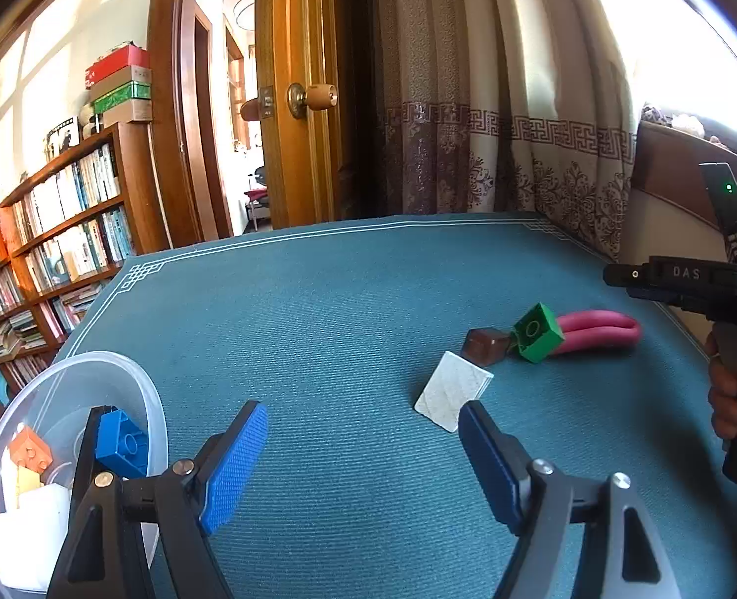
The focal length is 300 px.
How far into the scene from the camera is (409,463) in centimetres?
14.4

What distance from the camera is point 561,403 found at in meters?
0.167

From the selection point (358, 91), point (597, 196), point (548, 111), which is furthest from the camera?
point (358, 91)

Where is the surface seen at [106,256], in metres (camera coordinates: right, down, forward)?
(-1.017, -0.196, 0.851)

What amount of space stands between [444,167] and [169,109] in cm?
102.5

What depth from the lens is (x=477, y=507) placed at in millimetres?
118

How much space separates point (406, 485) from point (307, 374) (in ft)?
0.333

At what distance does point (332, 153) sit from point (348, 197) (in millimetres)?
161

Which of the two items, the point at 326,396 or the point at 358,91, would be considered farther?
the point at 358,91

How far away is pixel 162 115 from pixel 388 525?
131.9 cm

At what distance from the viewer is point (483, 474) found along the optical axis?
0.079 metres

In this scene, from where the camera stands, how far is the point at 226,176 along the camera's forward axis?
7.095 feet

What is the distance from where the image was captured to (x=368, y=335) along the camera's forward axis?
23.5cm

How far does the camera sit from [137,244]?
82.5cm

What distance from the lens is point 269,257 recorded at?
0.362 meters

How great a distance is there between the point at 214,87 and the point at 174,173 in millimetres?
1406

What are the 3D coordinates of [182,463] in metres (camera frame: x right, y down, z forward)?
(-0.053, 0.045, 0.065)

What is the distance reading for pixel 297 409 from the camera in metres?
0.176

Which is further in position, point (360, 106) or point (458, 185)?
point (360, 106)

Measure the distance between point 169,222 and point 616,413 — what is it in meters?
1.359

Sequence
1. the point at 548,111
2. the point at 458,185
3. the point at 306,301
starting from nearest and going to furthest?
the point at 306,301
the point at 548,111
the point at 458,185

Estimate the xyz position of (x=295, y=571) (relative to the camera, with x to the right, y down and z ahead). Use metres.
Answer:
(-0.033, 0.121, 0.093)

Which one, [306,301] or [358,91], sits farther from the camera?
[358,91]
